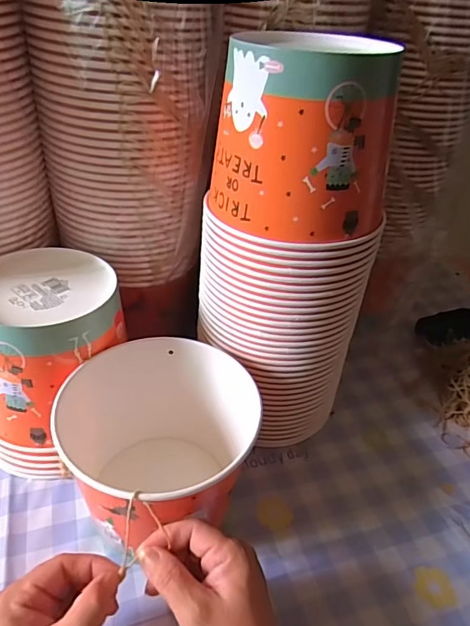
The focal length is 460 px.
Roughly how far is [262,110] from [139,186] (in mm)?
166

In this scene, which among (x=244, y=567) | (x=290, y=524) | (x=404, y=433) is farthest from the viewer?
(x=404, y=433)

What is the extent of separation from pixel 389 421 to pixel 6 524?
42.4 cm

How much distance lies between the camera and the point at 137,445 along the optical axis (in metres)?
0.472

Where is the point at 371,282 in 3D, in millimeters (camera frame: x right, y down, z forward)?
(184, -41, 623)

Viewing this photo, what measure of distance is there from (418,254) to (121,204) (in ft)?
1.306

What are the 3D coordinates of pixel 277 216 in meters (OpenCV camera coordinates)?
(0.033, -0.076, 0.360)

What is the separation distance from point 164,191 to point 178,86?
3.75 inches

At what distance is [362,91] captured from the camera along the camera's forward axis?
31.6 cm

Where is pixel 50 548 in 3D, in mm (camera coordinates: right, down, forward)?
(-162, 207, 406)

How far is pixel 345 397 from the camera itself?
0.583 m

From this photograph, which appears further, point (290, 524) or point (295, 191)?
point (290, 524)

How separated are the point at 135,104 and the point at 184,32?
72 millimetres

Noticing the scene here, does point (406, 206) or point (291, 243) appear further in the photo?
point (406, 206)

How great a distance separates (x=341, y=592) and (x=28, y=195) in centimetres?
46.5

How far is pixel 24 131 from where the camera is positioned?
427 millimetres

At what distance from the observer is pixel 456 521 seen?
0.460m

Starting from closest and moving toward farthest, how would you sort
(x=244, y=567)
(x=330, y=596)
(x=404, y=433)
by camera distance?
1. (x=244, y=567)
2. (x=330, y=596)
3. (x=404, y=433)

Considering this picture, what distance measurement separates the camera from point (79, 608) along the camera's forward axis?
0.281 meters

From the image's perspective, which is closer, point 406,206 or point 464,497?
point 464,497

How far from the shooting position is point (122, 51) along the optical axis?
0.382 m

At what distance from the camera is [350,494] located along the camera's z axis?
473 millimetres

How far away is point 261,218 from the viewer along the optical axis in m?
0.366
